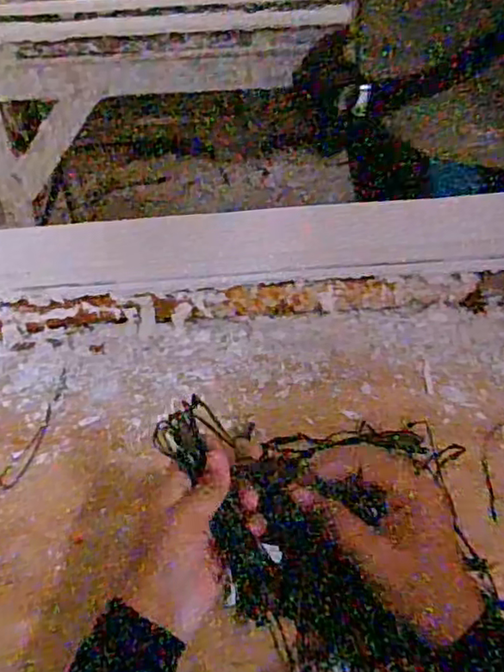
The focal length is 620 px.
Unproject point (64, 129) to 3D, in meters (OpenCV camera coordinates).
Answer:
(-0.429, -0.471, 1.370)

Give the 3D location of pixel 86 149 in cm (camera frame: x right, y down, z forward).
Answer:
(-38.2, -43.0, 138.7)

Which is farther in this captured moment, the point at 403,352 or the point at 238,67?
the point at 238,67

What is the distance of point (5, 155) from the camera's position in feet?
4.614

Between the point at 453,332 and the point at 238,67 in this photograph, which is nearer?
the point at 453,332

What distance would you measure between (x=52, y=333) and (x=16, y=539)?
23.2cm

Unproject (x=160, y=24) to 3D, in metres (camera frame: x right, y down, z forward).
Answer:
(-0.199, -0.674, 1.304)

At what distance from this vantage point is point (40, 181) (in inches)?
56.81

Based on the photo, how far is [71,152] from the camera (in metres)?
1.398

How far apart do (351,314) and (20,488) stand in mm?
356

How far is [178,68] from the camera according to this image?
1296mm

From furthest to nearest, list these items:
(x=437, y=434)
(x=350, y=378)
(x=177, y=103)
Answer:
(x=177, y=103) > (x=350, y=378) > (x=437, y=434)

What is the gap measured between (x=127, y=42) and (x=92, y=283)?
858mm

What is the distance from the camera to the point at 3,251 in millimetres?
601

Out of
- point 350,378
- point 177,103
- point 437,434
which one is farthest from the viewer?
point 177,103

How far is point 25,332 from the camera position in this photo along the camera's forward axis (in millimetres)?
637

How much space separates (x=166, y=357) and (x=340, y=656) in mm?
311

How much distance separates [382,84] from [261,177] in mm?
530

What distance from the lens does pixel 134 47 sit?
4.176 feet

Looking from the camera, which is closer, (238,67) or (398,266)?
(398,266)

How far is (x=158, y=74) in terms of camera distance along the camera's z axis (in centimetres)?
129.8

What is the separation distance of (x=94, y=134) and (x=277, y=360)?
0.976 metres

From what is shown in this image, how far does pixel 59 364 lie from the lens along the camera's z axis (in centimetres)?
60.8
